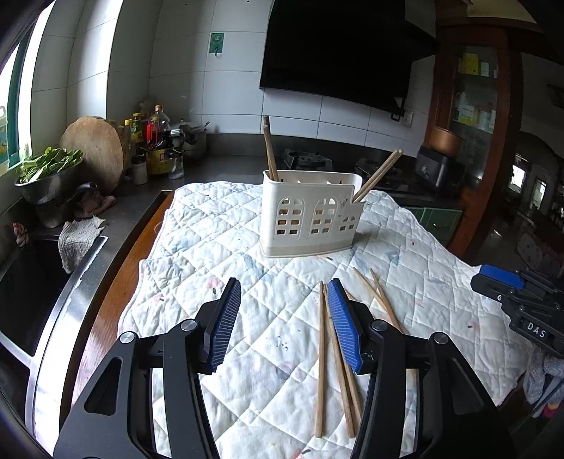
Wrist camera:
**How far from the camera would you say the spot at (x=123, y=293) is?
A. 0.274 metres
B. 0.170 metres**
A

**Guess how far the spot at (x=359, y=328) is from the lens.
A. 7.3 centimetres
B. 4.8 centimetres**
A

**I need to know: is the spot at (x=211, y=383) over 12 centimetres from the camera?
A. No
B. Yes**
B

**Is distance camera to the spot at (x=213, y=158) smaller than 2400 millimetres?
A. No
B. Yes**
B

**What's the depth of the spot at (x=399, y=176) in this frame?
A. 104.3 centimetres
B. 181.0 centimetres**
A

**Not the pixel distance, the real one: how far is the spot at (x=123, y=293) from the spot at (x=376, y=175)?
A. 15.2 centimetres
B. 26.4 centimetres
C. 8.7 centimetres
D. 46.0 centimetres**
D

